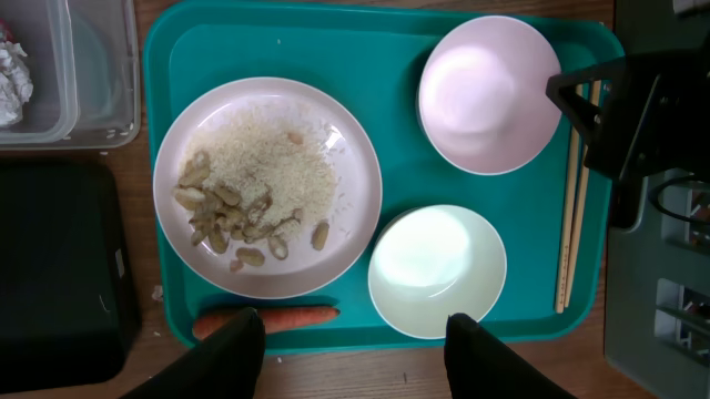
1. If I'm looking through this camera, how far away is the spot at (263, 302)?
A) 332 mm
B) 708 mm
A
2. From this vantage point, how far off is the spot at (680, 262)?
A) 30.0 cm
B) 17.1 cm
A
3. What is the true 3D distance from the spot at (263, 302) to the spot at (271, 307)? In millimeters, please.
9 mm
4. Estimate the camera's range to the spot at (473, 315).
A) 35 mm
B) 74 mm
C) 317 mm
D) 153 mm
C
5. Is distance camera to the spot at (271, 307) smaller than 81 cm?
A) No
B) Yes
B
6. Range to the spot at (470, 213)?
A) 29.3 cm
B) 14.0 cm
A
